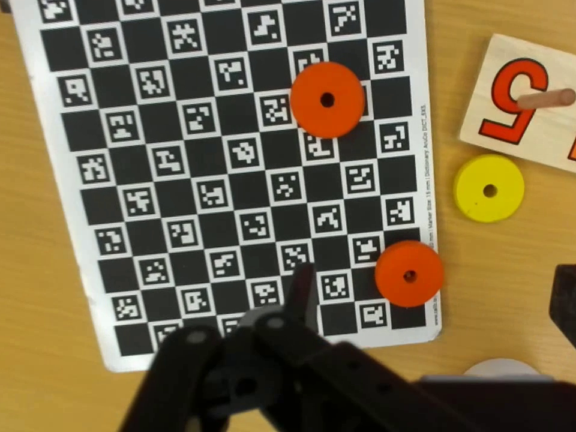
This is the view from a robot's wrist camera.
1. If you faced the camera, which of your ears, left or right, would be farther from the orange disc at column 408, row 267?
Right
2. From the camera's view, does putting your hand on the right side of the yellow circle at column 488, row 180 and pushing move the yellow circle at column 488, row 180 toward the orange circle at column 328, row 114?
Yes
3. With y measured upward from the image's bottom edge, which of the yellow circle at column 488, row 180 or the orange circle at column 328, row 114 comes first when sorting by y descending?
The orange circle
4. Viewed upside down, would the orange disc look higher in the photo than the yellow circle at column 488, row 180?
Yes
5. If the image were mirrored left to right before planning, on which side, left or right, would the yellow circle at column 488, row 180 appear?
Left
